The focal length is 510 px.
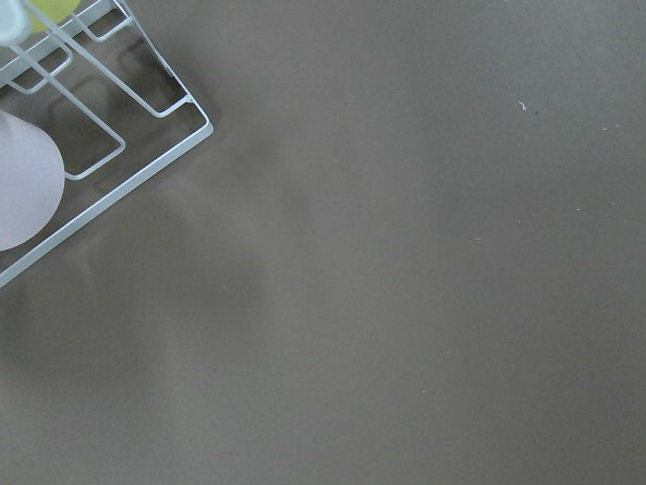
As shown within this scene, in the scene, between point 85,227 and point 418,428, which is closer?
point 418,428

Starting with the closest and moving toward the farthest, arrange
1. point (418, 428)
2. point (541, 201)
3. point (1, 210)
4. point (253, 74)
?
point (1, 210)
point (418, 428)
point (541, 201)
point (253, 74)

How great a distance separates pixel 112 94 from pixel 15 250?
13.1 centimetres

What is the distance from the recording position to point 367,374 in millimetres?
338

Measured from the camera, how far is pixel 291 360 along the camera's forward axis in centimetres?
34.1

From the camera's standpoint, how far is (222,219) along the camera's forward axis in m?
0.36

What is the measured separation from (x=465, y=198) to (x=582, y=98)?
11.5 centimetres

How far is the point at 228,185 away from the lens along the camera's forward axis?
363 millimetres

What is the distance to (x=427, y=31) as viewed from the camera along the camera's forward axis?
377mm

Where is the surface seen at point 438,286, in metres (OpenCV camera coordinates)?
(0.079, 0.030, 0.346)

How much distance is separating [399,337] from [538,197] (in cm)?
13.9

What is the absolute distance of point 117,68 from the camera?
378 mm

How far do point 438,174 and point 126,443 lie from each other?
0.28 metres

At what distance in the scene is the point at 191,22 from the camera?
0.38 meters

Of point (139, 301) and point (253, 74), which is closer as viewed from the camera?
point (139, 301)

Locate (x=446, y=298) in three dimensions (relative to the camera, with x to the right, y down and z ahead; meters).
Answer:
(0.084, 0.038, 0.344)

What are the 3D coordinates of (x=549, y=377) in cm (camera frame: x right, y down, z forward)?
(15.0, 9.0, 33.3)

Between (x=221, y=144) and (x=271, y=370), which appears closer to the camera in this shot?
(x=271, y=370)

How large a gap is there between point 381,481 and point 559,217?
21.5 centimetres

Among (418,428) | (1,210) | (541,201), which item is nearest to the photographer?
(1,210)

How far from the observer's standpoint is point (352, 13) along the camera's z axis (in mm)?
381

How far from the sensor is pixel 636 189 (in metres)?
0.35

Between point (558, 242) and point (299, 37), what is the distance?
0.24 meters
